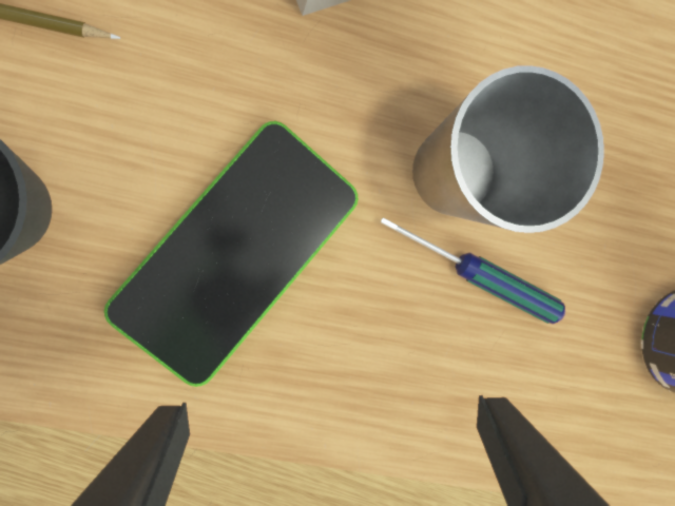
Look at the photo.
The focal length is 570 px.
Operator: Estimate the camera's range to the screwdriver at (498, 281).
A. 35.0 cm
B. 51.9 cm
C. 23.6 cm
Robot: A
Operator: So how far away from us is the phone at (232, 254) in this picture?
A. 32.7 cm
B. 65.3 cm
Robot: A
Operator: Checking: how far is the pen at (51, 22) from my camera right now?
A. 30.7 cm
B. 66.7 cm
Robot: A
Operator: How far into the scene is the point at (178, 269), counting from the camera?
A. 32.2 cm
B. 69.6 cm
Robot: A
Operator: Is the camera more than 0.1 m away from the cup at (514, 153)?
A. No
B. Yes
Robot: B
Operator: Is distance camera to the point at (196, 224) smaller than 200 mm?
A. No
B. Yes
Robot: A
